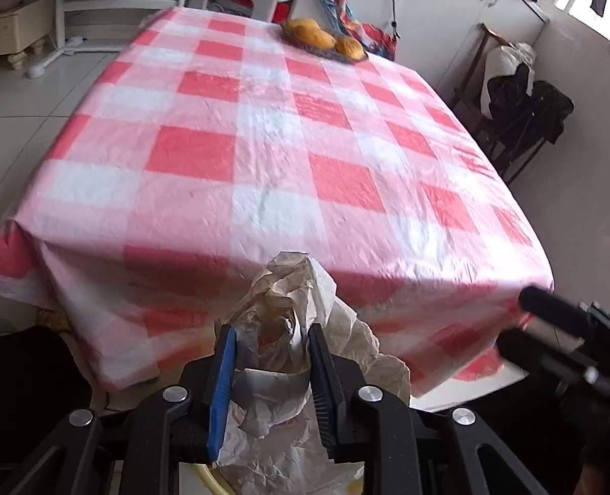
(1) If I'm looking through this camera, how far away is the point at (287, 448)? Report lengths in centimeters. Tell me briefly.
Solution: It's roughly 13.0 centimeters from the lens.
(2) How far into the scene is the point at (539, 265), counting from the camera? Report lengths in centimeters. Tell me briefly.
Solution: Estimated at 28.7 centimeters.
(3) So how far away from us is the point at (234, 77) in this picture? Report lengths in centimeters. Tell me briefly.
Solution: 28.2 centimeters or so.
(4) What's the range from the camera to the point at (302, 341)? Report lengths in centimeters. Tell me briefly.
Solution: 10.9 centimeters or so.
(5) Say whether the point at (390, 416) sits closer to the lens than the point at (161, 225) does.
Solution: yes
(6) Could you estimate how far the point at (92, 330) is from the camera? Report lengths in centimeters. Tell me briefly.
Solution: I'd estimate 19.5 centimeters.
